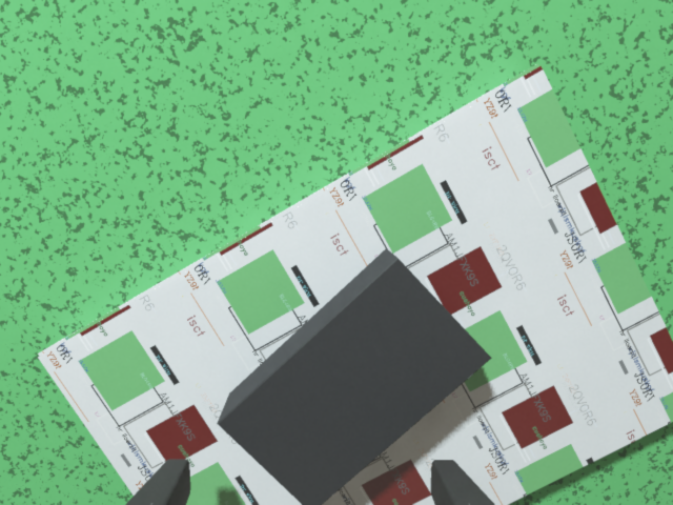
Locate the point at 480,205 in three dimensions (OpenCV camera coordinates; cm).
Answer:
(4.6, -1.5, 14.5)

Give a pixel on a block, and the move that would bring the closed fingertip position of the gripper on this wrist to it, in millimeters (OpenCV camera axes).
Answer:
(350, 381), offset (12, -29, -2)

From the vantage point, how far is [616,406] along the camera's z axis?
157 millimetres

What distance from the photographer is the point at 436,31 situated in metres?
0.150

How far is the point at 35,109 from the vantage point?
147 millimetres

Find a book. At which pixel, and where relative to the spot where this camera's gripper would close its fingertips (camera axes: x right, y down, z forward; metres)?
(483,255), offset (0.056, -0.066, 0.016)

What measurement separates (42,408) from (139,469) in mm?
47

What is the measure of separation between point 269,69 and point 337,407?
0.112 meters

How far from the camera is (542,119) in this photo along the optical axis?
0.466 ft

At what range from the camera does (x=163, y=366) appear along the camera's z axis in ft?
0.483

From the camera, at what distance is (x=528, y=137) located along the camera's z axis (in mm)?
143

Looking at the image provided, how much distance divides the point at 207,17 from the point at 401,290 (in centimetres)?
11.1

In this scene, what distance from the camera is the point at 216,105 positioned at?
0.150 metres

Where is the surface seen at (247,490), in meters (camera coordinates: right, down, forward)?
(-0.032, 0.085, 0.155)

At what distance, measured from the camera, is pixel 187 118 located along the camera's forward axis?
150 millimetres

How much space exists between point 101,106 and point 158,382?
9.7 centimetres

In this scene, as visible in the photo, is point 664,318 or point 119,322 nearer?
point 119,322
